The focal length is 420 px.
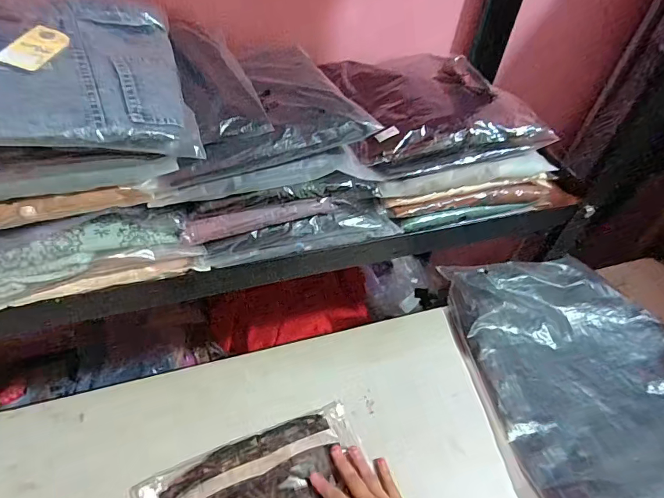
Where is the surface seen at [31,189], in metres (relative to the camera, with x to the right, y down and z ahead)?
(-0.318, -0.063, 0.446)

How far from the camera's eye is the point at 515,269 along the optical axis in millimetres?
773

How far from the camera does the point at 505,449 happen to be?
2.018 feet

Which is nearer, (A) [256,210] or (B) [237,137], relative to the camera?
(B) [237,137]

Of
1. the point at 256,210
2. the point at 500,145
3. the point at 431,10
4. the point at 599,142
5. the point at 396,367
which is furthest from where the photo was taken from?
the point at 599,142

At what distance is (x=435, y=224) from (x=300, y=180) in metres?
0.220

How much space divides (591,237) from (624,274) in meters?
0.355

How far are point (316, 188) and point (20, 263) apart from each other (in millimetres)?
341

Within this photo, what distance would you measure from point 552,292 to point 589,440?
249 millimetres

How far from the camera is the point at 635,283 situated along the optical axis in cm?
90.3

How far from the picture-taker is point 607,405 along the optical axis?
0.661 metres

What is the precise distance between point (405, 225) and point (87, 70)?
16.71 inches

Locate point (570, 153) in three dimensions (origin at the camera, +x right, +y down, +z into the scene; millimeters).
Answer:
(675, -271, 1194)

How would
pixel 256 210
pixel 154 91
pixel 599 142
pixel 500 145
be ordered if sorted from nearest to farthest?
pixel 154 91
pixel 256 210
pixel 500 145
pixel 599 142

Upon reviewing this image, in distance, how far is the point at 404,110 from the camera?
1.949 feet

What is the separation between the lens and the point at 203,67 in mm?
532

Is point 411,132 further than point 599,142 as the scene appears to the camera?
No

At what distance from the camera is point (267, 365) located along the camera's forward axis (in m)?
0.706

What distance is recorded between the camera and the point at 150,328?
1.073 m

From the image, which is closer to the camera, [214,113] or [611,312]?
[214,113]

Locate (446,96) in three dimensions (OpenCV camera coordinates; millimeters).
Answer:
(166, -220, 609)

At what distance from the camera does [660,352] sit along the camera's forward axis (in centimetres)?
70.7

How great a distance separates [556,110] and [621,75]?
221mm
